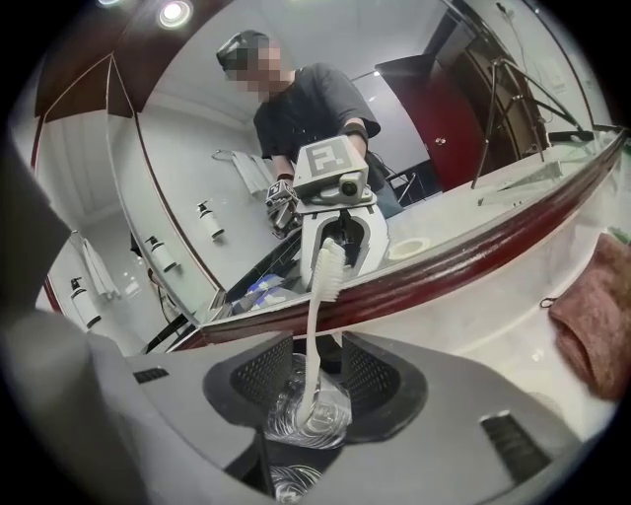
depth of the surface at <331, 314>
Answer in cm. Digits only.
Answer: 11.5
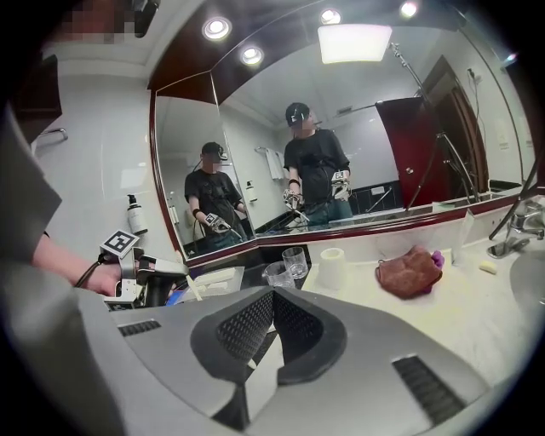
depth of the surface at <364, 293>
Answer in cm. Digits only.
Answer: 26.5
